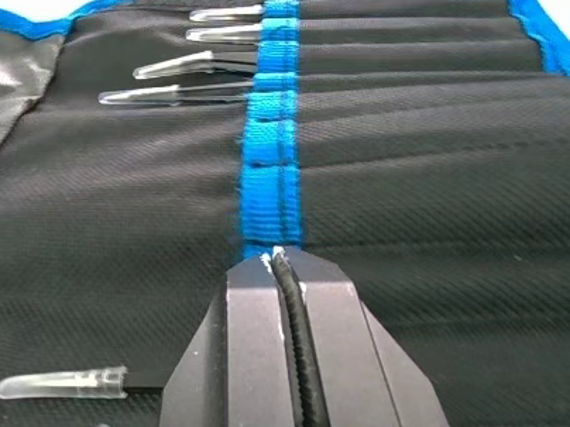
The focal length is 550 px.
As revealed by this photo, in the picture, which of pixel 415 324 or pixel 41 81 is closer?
pixel 415 324

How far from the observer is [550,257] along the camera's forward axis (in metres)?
0.122

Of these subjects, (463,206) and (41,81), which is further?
(41,81)

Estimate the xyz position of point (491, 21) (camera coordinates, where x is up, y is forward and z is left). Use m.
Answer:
(0.064, 0.196, -0.068)

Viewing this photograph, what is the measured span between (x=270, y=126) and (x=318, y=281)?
0.074 meters

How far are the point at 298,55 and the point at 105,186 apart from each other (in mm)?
79

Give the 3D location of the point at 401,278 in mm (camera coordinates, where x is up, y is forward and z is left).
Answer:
(-14, 118, -24)

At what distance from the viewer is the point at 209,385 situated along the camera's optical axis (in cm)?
6.5

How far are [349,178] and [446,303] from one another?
3.6 centimetres

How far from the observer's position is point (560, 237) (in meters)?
0.124

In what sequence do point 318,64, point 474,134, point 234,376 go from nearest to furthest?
1. point 234,376
2. point 474,134
3. point 318,64

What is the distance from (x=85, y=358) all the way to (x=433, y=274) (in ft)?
0.242

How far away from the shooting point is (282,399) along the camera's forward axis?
0.201 ft

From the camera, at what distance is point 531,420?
0.101 meters

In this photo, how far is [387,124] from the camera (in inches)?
5.84

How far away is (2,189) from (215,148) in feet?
0.189

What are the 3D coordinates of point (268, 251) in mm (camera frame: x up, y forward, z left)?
(-8, 120, 4)

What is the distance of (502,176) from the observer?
0.129m

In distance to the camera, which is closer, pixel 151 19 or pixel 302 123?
pixel 302 123

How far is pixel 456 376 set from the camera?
10.6 cm

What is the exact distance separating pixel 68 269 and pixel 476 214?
3.58 inches

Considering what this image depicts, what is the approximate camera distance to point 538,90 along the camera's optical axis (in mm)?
156

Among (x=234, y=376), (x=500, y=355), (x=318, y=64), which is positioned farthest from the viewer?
(x=318, y=64)
